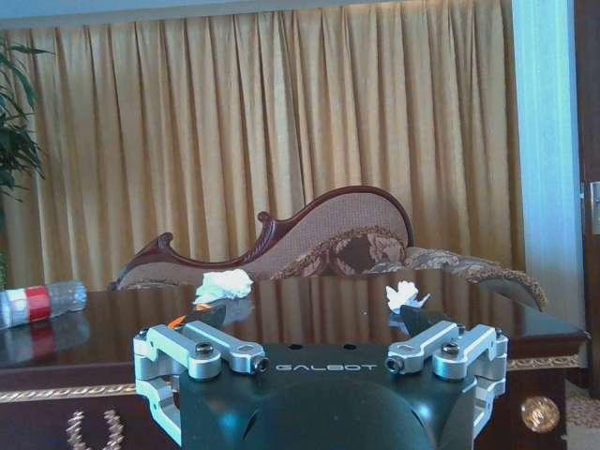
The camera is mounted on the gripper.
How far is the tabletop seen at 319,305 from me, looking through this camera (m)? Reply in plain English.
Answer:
Depth: 0.62 m.
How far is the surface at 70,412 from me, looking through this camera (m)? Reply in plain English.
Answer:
Somewhere near 0.44 m.
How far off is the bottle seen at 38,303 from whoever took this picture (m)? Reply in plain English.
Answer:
0.63 m.
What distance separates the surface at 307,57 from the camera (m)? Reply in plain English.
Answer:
Roughly 2.53 m.
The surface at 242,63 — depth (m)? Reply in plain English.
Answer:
It's 2.51 m away.
